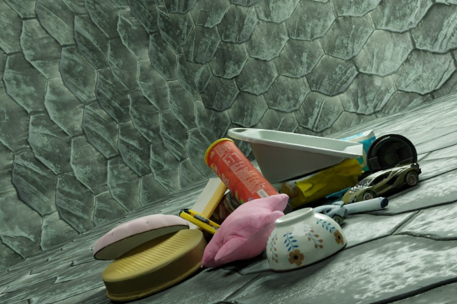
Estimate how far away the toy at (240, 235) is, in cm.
95.1
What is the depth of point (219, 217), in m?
1.20
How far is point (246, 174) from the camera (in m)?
1.08
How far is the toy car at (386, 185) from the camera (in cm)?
101.7
